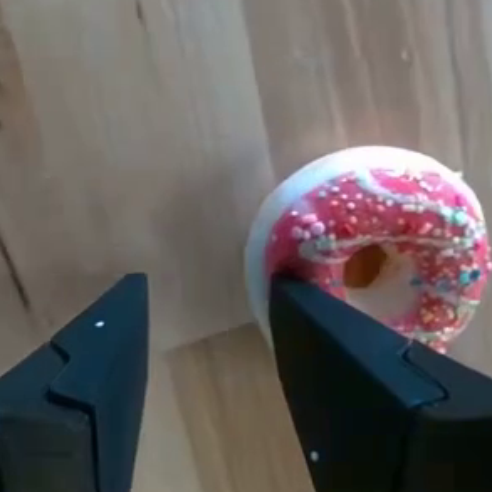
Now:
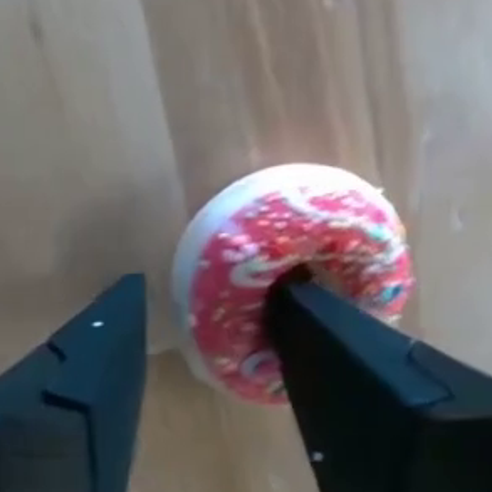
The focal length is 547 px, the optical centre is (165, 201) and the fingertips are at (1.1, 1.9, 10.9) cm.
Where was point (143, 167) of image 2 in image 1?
[233, 144]
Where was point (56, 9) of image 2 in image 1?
out of view
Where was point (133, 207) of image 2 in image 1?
[222, 183]
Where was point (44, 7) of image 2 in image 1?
out of view
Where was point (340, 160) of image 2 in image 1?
[423, 136]
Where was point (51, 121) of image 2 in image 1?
[150, 101]
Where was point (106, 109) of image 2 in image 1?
[201, 88]
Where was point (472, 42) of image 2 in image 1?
out of view
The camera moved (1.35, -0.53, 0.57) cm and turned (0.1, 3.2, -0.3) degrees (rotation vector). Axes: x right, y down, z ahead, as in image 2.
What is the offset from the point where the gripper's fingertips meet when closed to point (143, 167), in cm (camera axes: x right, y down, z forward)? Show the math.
In image 1: (233, 144)
Lens distortion: small
With the camera's turn undone = (233, 144) rotated by (-0.1, -3.2, 0.3) degrees = (202, 146)
Parallax in x = 202 - 143 = 59 px
Pixels from centre = 202 - 165 = 37 px
Depth = (focal length × move right - pixels from centre × move ahead) / parallax = (547 × 1.35 - 37 × 0.57) / 59 = (738.45 - 21.09) / 59 = 717.36 / 59 = 12.2 cm
Right of the camera = (x - centre x) × depth / focal length = (143 - 165) × 12.2 / 547 = -0.5 cm
Down from the camera = (y - centre y) × depth / focal length = (167 - 201) × 12.2 / 547 = -0.8 cm
Offset = (right, down, depth) - fingertips = (-0.5, -0.8, 12.2) - (1.1, 1.9, 10.9) = (-1.6, -2.7, 1.3) cm
Would closing now pinch that exact spot? no
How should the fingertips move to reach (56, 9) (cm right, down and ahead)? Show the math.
In image 1: out of view, so can't triangulate
Estimated depth ≈ 10.3 cm
Right of the camera = (x - centre x) × depth / focal length = (56 - 165) × 10.3 / 547 = -2.1 cm
Down from the camera = (y - centre y) × depth / focal length = (9 - 201) × 10.3 / 547 = -3.6 cm
Offset = (right, down, depth) - fingertips = (-2.1, -3.6, 10.3) - (1.1, 1.9, 10.9) = (-3.2, -5.5, -0.6) cm
Would closing now pinch that exact spot? no
